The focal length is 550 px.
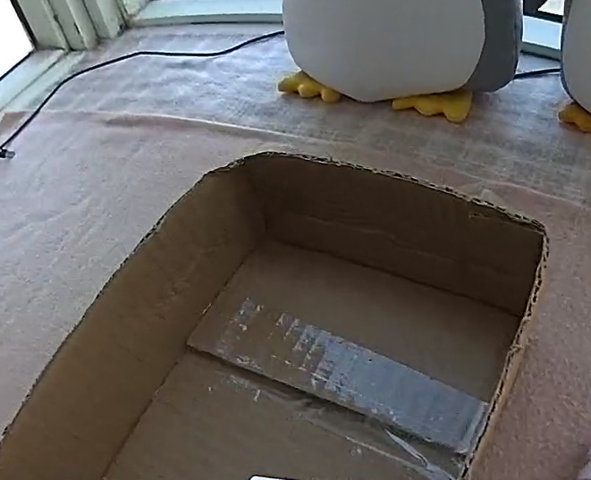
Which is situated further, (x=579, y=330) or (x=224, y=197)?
(x=224, y=197)

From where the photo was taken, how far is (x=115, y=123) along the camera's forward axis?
478 mm

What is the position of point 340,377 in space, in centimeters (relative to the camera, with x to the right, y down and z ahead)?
(2.0, 6.2, 24.5)

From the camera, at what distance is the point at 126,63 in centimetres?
57.6

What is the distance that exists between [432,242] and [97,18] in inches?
22.40

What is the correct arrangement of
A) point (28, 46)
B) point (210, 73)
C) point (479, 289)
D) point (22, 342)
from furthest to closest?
point (28, 46) → point (210, 73) → point (22, 342) → point (479, 289)

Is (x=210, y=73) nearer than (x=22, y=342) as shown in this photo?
No

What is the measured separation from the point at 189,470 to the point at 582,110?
339 millimetres

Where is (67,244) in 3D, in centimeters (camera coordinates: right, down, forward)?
(-16.4, -0.4, 37.7)

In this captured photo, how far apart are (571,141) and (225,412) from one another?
281 mm

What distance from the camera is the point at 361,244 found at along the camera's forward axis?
0.933 feet

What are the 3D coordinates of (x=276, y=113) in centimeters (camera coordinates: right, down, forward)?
(-1.6, -9.8, 42.4)

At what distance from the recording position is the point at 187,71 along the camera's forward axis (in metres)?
0.52

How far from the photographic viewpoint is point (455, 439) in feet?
0.69

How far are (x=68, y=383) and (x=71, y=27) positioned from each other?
551 millimetres

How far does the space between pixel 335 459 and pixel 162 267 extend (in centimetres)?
12.3

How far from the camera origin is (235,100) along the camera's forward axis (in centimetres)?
45.5

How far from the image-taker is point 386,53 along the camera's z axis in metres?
0.37

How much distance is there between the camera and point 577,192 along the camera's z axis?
1.009 feet

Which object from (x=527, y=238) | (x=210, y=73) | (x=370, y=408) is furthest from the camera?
(x=210, y=73)

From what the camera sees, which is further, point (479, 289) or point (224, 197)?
point (224, 197)

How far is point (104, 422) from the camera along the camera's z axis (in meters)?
0.24

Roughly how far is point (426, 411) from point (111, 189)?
0.29m
